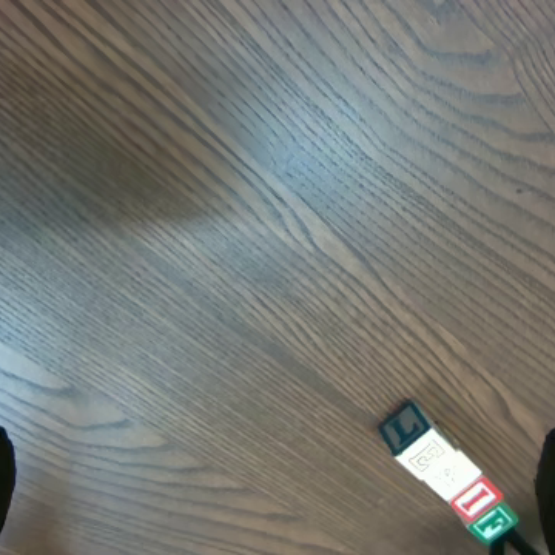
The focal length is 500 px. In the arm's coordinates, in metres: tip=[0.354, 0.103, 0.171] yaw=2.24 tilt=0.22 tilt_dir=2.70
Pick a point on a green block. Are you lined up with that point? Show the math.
Green block: pixel (498, 521)
Where the gripper would land: (199, 224)
Error right in the picture ≈ 0.196 m
Error up in the picture ≈ -0.212 m
Picture right, in the arm's axes = (cos(yaw), sin(yaw)) = (cos(2.24), sin(2.24)) = (-0.620, 0.784)
Picture up, in the arm's axes = (-sin(yaw), cos(yaw)) = (-0.784, -0.620)
Move = error right × picture right + error up × picture up = 0.196 × (-0.620, 0.784) + (-0.212) × (-0.784, -0.620) = (0.045, 0.285) m
New position = tip + move = (0.354, 0.103) + (0.045, 0.285) = (0.399, 0.388) m
Length of the move = √(0.045² + 0.285²) = 0.289 m
Lined up (within 0.02 m)? 0.289 ≥ 0.02, so no
